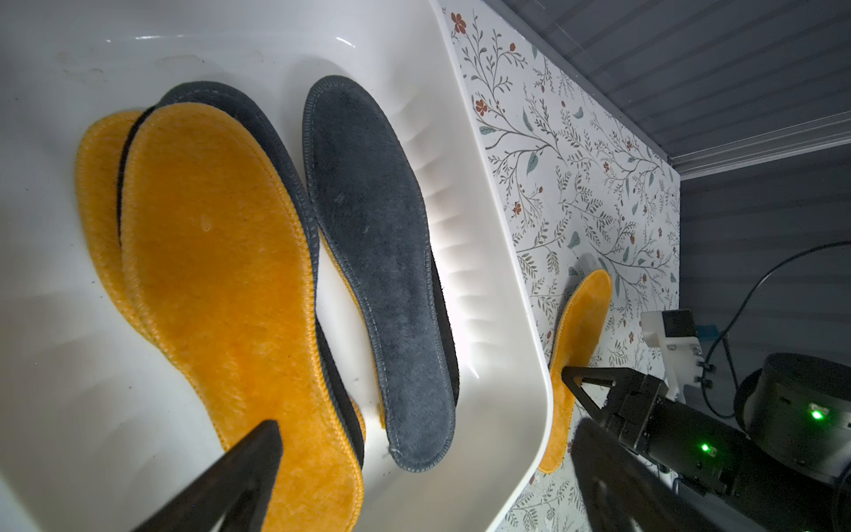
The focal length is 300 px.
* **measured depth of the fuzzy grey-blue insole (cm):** 20.0
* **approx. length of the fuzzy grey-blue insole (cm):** 26.0
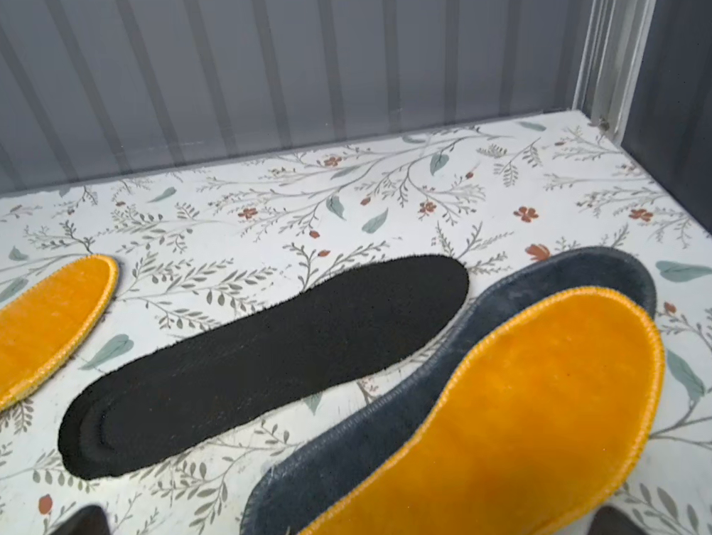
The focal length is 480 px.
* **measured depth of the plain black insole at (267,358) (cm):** 26.6
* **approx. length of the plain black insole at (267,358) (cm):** 23.5
